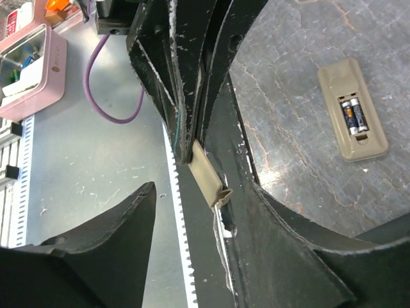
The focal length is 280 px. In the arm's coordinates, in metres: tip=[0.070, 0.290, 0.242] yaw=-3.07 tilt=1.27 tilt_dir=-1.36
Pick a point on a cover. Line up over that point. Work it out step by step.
Cover: pixel (206, 175)
Spot straight below the gripper: (209, 191)
Gap right in the image: about 0.000 m
Gap up in the image: about 0.010 m
Image right, in the arm's axes = (cos(yaw), sin(yaw)) = (cos(-3.07), sin(-3.07)) = (-0.997, -0.072)
Image up, in the arm's axes = (-sin(yaw), cos(yaw)) = (0.072, -0.997)
Move = gap right * image right + gap up * image up = 0.000 * (-0.997, -0.072) + 0.010 * (0.072, -0.997) = (0.001, -0.010) m
Target = tip + move = (0.070, 0.290) + (0.001, -0.010) = (0.071, 0.280) m
Length of the move = sqrt(0.001^2 + (-0.010)^2) = 0.010 m
Lined up to begin with (within 0.02 m)? 0.010 < 0.02, so yes
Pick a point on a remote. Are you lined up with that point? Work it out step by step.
Remote: pixel (362, 144)
Spot straight below the gripper: (209, 191)
Gap right in the image: about 0.107 m
Gap up in the image: about 0.083 m
Image right, in the arm's axes = (cos(yaw), sin(yaw)) = (cos(-3.07), sin(-3.07)) = (-0.997, -0.072)
Image up, in the arm's axes = (-sin(yaw), cos(yaw)) = (0.072, -0.997)
Move = gap right * image right + gap up * image up = 0.107 * (-0.997, -0.072) + 0.083 * (0.072, -0.997) = (-0.101, -0.090) m
Target = tip + move = (0.070, 0.290) + (-0.101, -0.090) = (-0.031, 0.200) m
Length of the move = sqrt((-0.101)^2 + (-0.090)^2) = 0.135 m
Lined up (within 0.02 m)? 0.135 >= 0.02, so no
